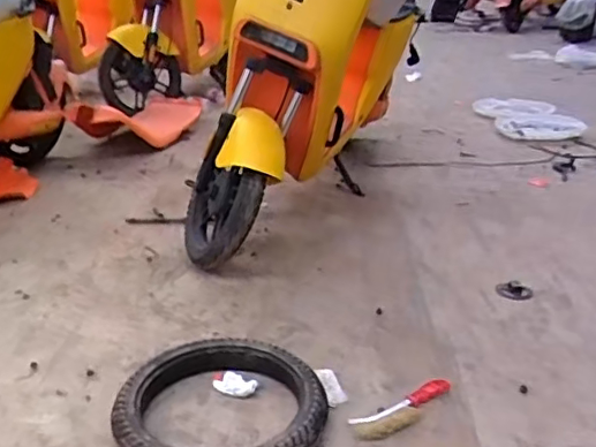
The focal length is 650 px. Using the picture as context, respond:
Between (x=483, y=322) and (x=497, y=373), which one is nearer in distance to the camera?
(x=497, y=373)

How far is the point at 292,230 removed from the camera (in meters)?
1.80

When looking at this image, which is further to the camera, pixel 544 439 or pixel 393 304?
pixel 393 304

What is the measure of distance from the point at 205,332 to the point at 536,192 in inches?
55.48

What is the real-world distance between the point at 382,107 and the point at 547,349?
1.38m

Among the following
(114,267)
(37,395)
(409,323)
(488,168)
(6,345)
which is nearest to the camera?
(37,395)

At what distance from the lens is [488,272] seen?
5.428 ft

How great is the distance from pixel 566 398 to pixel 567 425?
9.3cm

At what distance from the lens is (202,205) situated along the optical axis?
5.454ft

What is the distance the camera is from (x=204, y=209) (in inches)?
65.50

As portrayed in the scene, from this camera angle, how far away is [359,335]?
1371 mm

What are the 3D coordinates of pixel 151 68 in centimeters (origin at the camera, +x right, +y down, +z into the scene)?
(-63.8, -67.2, 281.4)

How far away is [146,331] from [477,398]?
687 millimetres

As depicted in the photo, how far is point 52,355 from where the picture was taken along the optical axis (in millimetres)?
1269

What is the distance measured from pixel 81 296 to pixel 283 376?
0.57 m

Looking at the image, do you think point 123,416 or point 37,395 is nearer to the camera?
point 123,416

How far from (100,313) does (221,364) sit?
36.8 centimetres

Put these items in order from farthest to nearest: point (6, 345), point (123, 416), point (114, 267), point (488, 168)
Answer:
point (488, 168), point (114, 267), point (6, 345), point (123, 416)

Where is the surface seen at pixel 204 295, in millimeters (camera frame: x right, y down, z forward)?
(-219, 169, 1499)

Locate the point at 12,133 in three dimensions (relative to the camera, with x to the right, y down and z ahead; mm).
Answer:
(-948, -299, 2121)

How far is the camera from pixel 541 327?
1438 mm

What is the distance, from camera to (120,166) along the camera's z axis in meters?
2.37

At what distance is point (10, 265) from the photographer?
1.60 meters
